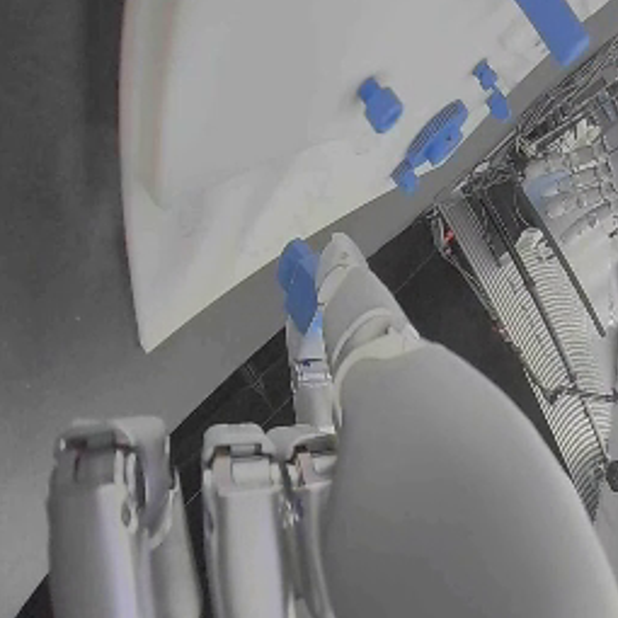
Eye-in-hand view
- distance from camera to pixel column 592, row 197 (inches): 12.1
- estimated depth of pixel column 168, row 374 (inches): 10.4
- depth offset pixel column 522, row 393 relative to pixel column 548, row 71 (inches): 27.1
